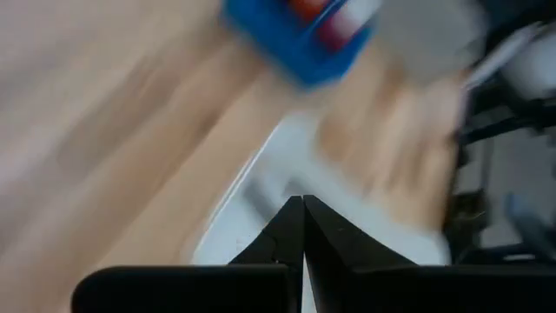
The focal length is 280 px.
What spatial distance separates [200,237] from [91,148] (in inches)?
4.13

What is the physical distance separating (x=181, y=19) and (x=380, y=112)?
276 mm

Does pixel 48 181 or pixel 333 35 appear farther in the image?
pixel 333 35

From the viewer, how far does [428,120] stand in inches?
17.94

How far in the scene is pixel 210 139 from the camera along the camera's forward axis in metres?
0.25

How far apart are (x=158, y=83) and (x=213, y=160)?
0.08 meters

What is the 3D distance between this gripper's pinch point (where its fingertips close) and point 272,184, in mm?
165

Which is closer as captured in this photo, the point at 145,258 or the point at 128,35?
the point at 145,258

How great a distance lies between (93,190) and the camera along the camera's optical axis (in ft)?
0.65

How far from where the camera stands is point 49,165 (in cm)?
18.9

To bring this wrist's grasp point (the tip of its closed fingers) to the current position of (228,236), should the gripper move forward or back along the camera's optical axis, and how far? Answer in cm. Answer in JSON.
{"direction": "forward", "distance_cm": 12.9}

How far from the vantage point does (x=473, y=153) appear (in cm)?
49.2

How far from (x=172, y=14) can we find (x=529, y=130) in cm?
84.3

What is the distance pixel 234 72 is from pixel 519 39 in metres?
0.60

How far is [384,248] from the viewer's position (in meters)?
0.07

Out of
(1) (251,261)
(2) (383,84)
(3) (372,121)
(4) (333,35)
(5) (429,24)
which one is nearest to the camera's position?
(1) (251,261)

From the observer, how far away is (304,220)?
84 millimetres

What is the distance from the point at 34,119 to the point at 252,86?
181mm

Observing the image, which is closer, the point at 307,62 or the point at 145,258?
the point at 145,258

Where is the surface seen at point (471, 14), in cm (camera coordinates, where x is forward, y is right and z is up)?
(45.8, 31.6, 23.9)

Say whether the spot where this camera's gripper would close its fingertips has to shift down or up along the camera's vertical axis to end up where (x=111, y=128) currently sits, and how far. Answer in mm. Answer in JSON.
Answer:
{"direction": "up", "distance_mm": 43}

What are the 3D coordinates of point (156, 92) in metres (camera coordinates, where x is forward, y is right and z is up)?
(0.240, -0.105, 0.057)

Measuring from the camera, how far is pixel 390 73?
0.44m

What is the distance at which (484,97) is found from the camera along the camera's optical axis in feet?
2.25

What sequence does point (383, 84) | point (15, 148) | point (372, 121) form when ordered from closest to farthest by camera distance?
point (15, 148) → point (372, 121) → point (383, 84)

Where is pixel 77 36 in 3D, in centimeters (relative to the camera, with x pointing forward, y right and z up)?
(22.0, -16.0, 9.7)

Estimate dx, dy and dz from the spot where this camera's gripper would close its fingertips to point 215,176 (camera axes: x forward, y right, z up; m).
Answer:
(0.137, -0.067, 0.004)
